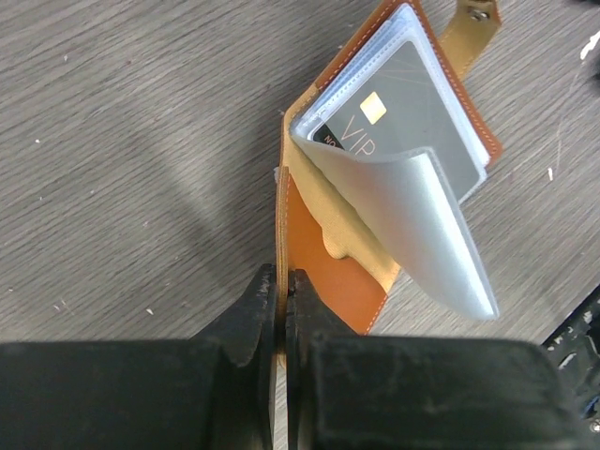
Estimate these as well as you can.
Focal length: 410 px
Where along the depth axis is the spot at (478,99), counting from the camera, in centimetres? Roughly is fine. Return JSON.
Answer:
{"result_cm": 23}
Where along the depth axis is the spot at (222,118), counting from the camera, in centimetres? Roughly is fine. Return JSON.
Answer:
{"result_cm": 17}
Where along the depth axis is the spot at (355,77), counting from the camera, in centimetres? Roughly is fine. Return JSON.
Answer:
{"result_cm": 16}
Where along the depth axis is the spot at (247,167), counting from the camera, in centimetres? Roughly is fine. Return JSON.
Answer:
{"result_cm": 18}
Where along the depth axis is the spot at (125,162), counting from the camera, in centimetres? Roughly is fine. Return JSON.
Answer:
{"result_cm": 16}
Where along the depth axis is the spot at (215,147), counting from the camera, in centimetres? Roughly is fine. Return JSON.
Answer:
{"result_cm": 17}
